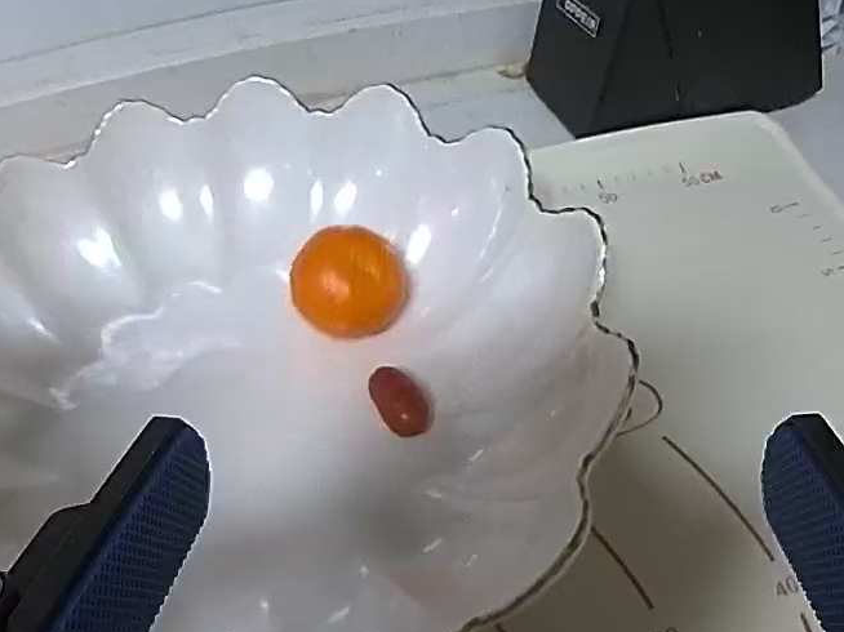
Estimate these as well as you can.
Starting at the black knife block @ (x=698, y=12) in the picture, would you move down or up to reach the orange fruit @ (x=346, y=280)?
down

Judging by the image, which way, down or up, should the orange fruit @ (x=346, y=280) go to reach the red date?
down

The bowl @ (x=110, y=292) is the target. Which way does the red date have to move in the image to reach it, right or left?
left

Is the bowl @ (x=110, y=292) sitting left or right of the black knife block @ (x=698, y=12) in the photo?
left

